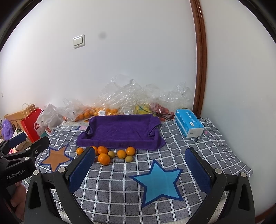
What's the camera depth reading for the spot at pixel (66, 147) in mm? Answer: About 398 mm.
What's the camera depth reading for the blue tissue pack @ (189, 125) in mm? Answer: About 420 mm.
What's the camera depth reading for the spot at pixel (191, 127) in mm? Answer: About 407 mm.
